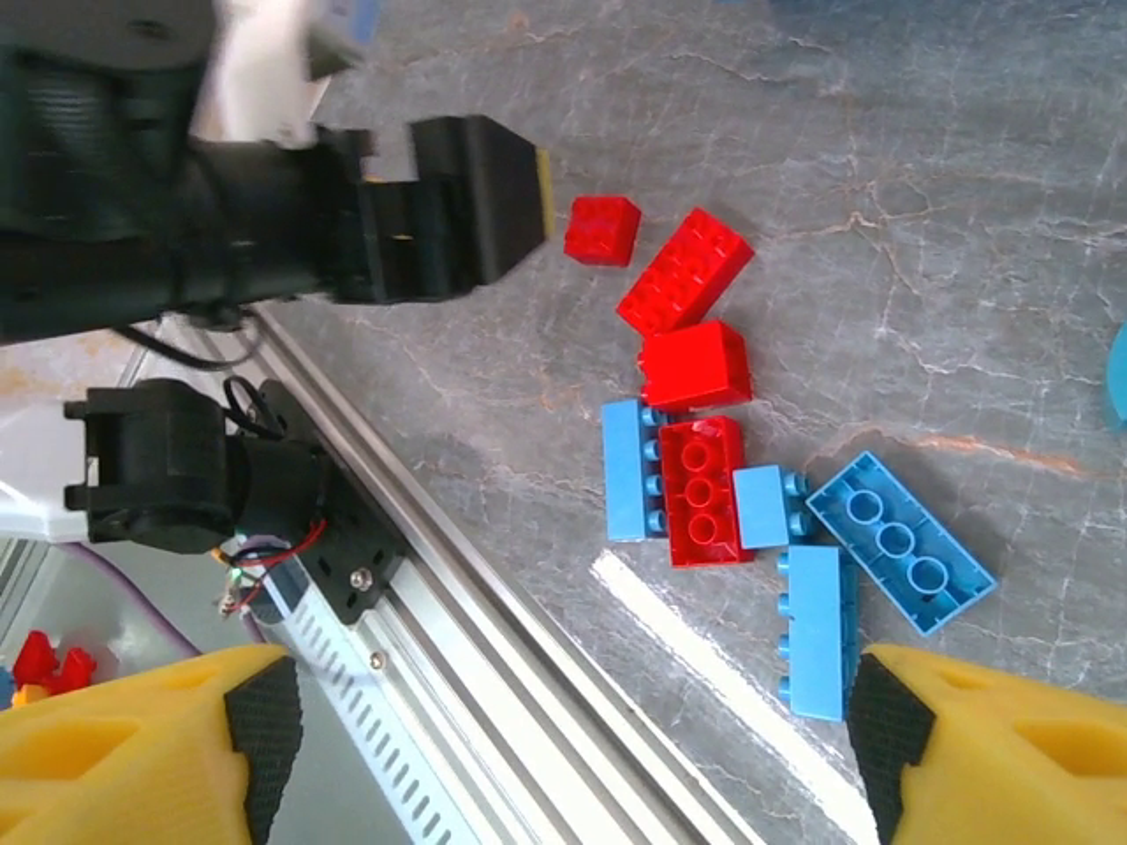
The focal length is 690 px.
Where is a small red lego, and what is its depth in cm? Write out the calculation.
Pixel: (694, 368)
Edge pixels: (645, 374), (748, 359)
Apparent span = √((748 - 645)² + (374 - 359)²) = 104 px
Real span ≈ 4.7 cm
Depth = focal length · real span / apparent span = 690 · 4.7 / 104 = 31.2 cm
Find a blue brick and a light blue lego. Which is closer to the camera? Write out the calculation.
Blue brick: pixel (636, 509), depth ≈ 30.6 cm
Light blue lego: pixel (921, 567), depth ≈ 25.2 cm
Compare the depths: 25.2 < 30.6
Answer: light blue lego
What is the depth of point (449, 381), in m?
0.42
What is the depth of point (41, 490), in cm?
32.1
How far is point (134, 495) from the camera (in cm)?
33.8
